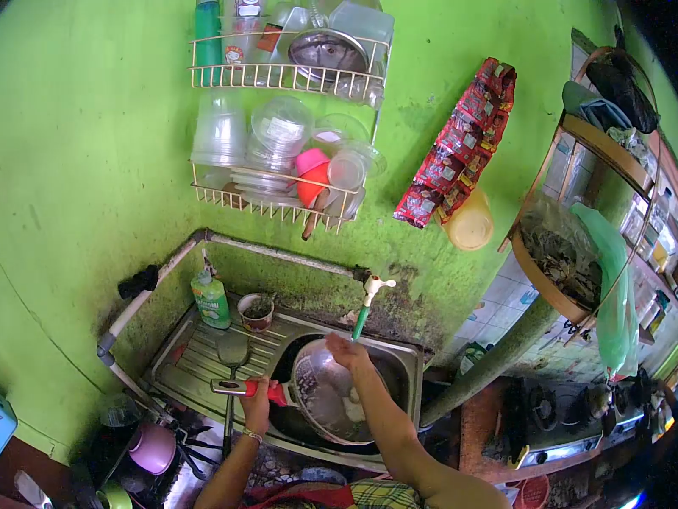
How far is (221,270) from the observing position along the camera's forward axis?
0.774 m

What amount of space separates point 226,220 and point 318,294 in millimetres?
330

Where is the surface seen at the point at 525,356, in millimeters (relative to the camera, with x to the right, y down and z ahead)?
(842, 436, 869)

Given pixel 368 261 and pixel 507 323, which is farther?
pixel 507 323

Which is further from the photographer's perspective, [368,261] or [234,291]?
[234,291]

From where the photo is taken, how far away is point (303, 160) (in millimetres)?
448

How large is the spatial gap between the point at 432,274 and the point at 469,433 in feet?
2.235

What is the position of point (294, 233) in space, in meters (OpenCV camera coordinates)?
(-0.108, -0.052, 0.627)

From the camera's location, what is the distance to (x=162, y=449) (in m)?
0.333

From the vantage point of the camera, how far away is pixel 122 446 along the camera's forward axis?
292mm

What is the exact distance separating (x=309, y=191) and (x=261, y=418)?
1.408 feet

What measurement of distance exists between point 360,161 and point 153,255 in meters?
0.508

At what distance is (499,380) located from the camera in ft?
3.175

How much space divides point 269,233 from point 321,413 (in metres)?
0.513

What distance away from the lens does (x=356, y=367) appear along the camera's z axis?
529 mm

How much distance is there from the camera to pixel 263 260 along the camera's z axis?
0.703 m

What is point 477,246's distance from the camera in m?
0.450

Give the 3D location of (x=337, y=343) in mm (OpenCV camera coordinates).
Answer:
(-1, 226, 636)

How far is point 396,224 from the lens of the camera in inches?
22.00

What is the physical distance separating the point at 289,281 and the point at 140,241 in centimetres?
42.1
